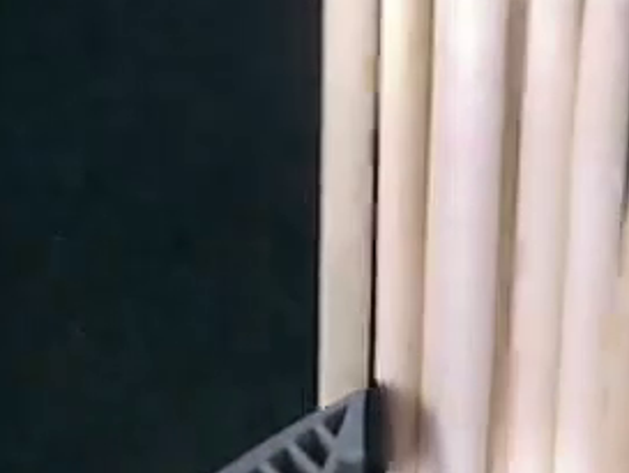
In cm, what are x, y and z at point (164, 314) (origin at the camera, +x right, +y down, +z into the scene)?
(-2.1, 1.1, 15.3)

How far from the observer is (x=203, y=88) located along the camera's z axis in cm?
14.0

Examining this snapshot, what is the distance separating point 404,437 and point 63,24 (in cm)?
7.0

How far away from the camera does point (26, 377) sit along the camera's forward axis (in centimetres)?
16.2

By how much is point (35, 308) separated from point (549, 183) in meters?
0.08

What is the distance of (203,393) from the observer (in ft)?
0.51

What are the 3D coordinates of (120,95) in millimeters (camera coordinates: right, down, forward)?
(-26, -19, 144)

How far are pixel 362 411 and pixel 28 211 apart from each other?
59 mm

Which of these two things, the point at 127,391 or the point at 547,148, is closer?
the point at 547,148

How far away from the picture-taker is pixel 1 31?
0.14m

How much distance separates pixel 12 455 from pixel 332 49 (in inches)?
3.27

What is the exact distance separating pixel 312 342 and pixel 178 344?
0.02m

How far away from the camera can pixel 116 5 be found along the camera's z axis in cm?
14.0

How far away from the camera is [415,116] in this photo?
0.410 feet

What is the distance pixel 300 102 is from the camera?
0.452 feet

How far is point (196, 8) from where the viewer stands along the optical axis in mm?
137

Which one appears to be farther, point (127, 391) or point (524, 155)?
point (127, 391)

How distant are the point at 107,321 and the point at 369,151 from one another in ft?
0.16

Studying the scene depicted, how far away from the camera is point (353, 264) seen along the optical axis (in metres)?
0.14

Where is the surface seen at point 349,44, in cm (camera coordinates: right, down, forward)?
(0.4, -2.4, 13.1)
